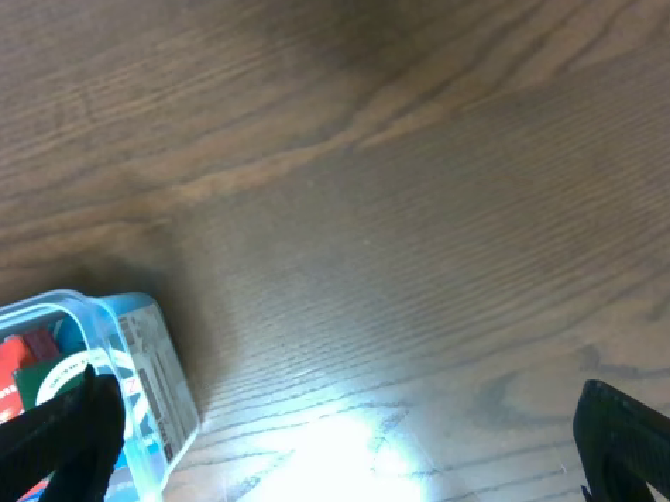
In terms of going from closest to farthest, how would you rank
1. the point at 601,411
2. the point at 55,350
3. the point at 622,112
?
the point at 601,411, the point at 55,350, the point at 622,112

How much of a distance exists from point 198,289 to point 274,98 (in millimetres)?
144

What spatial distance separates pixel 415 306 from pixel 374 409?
0.077 m

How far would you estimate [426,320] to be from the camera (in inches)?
12.35

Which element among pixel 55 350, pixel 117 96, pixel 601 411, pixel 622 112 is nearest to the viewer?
pixel 601 411

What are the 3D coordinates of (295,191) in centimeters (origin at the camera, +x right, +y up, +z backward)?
(-2.7, 4.1, -31.7)

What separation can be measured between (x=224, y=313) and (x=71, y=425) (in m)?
0.246

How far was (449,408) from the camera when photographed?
0.315 metres

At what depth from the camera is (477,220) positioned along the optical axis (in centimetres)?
30.9

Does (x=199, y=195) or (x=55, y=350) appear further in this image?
(x=199, y=195)

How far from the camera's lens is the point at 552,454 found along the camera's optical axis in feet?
1.019

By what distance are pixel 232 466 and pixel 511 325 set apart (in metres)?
0.220

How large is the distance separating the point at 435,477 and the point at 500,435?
5.4cm

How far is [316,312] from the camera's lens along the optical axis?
319 millimetres

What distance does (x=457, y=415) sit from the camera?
314mm

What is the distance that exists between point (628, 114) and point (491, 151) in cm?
9.5

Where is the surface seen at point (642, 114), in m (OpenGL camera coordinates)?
(0.207, 0.092, -0.299)

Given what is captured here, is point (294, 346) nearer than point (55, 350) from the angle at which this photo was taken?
No

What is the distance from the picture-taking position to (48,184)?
1.079 feet

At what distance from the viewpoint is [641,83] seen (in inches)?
11.75

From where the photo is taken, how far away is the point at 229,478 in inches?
12.89

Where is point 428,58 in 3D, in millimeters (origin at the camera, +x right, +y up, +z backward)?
(64, 131, -308)

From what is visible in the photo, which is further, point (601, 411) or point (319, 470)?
point (319, 470)
